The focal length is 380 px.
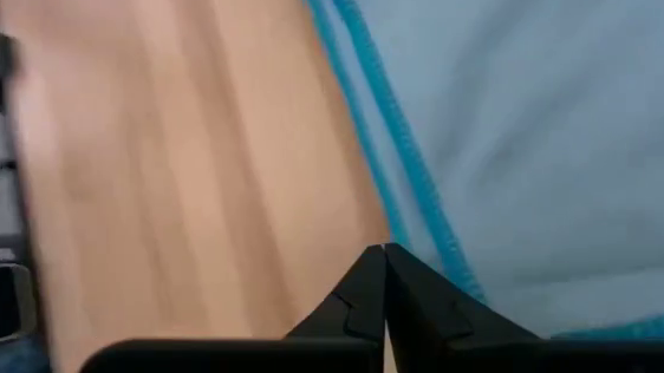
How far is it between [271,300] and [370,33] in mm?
105

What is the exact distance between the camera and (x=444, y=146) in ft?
0.382

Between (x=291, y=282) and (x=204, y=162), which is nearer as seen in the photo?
(x=291, y=282)

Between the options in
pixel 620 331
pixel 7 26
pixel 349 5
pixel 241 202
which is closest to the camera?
pixel 620 331

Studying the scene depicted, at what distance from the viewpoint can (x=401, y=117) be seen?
4.88 inches

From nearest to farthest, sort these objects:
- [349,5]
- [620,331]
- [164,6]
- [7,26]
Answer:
[620,331], [349,5], [164,6], [7,26]

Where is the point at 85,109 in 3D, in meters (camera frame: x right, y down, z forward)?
(-0.140, -0.044, 0.222)

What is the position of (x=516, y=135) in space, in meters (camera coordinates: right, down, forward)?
(0.052, -0.014, 0.106)

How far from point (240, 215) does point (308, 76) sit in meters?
0.062

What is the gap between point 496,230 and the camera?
10.8cm

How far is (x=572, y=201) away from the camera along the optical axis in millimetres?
99

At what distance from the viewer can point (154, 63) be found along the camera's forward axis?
190 millimetres

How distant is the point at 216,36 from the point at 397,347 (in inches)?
5.77

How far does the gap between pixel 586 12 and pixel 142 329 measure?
0.219 m

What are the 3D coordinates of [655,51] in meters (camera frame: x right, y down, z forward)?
(0.079, -0.033, 0.091)

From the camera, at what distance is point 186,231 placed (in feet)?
0.574

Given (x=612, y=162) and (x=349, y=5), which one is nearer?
(x=612, y=162)

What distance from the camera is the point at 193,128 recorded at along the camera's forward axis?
0.174 metres

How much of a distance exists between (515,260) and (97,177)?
0.213 metres

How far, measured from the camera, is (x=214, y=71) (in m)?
0.168

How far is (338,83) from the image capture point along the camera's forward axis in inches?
5.37

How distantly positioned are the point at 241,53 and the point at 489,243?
0.121 metres

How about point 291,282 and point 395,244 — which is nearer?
point 395,244
